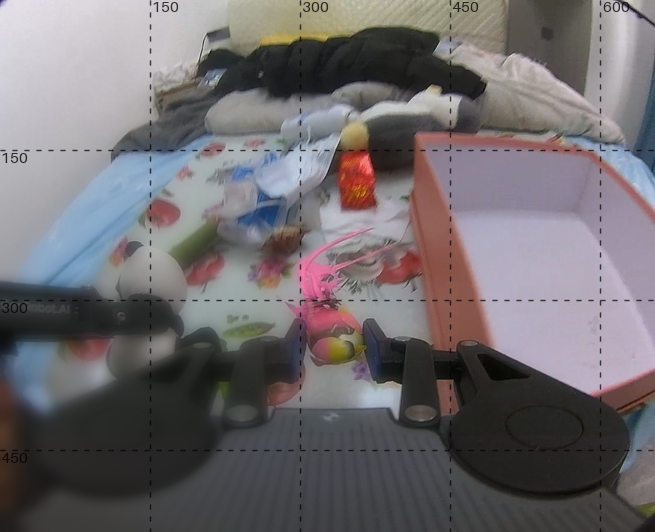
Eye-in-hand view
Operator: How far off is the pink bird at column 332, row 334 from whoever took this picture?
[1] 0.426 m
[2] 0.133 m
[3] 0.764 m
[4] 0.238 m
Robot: [2]
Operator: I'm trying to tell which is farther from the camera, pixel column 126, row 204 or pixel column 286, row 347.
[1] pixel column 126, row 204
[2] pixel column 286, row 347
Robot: [1]
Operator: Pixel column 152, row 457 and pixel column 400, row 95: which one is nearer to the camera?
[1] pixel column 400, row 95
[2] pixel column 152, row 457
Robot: [2]
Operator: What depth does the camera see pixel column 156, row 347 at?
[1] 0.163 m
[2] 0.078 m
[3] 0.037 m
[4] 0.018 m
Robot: [1]
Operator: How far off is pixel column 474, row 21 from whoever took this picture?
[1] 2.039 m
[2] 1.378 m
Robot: [2]
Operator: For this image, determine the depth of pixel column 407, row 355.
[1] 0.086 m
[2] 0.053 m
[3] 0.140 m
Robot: [1]
